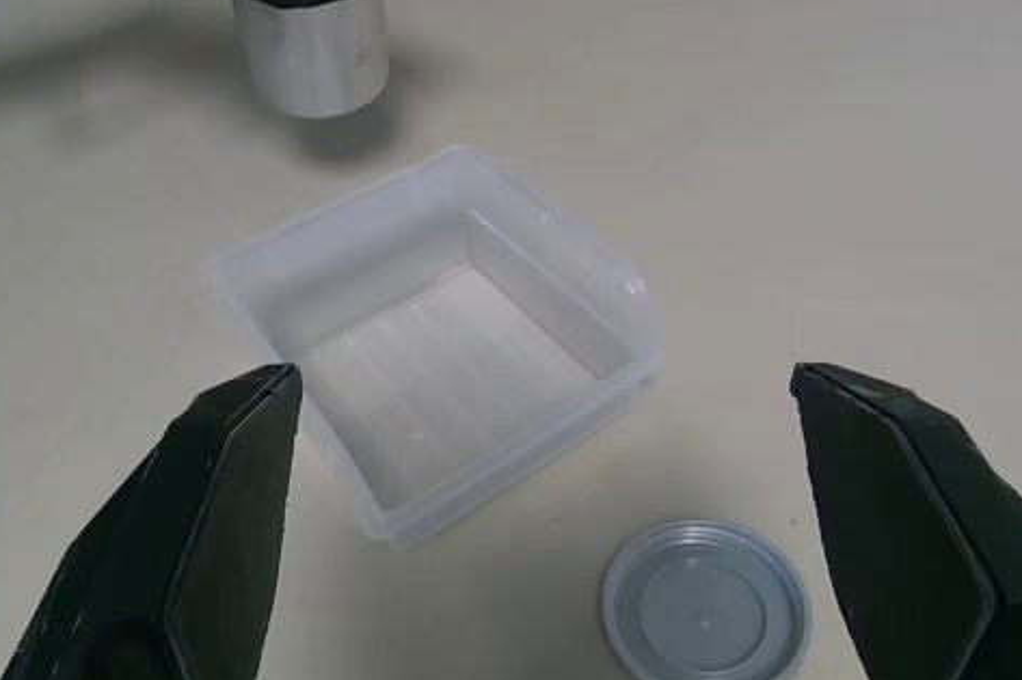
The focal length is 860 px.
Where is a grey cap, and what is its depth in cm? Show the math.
Location: (705, 605)
Edge pixels: (603, 617), (809, 617)
Apparent size = 809 - 603 = 206 px
Actual size ≈ 5.0 cm
Depth = focal length × actual size / apparent size = 860 × 5.0 / 206 = 20.9 cm
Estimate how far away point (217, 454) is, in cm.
9.2
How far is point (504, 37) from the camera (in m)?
0.447
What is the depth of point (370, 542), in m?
0.242
